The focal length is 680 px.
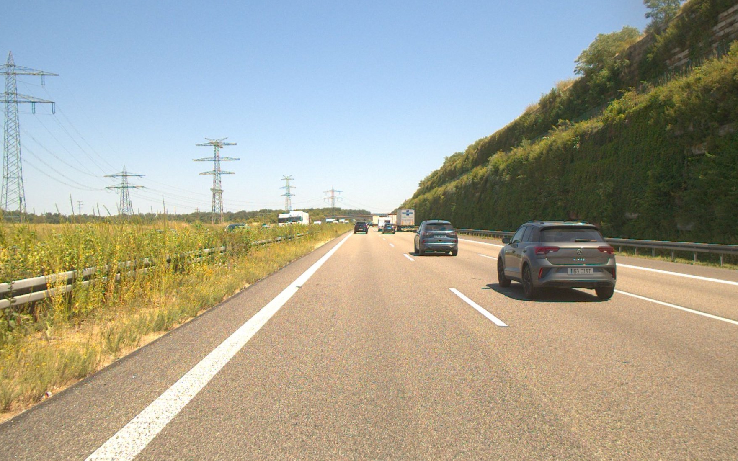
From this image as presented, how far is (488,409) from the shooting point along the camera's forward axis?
5.55 metres

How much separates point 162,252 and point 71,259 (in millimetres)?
2219

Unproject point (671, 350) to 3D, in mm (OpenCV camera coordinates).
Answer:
(3648, 1386, 8156)

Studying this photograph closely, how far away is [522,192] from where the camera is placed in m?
70.6

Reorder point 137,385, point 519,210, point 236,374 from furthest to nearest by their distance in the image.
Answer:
point 519,210 → point 236,374 → point 137,385

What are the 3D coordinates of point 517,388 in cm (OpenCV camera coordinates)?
(139, 141, 635)

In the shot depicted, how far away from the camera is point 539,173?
2536 inches

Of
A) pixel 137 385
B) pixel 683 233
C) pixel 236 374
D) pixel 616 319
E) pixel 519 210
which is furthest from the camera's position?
pixel 519 210

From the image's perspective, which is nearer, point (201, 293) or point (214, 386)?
point (214, 386)

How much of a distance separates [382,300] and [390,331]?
4.06 meters

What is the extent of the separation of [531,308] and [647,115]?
32.9m

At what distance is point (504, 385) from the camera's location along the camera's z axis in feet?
21.0

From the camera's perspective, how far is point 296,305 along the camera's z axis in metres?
12.7

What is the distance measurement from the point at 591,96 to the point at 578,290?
5893 cm

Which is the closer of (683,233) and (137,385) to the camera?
(137,385)

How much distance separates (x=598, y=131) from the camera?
49.6 metres

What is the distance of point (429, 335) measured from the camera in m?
9.33

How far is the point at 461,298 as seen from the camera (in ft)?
45.6

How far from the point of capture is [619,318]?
11.0 m

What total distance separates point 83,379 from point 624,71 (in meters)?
61.5

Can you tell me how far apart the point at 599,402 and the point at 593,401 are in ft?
0.18

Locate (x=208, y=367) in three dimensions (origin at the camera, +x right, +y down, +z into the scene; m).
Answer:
(-1.69, 1.38, 7.18)

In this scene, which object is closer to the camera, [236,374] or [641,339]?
[236,374]
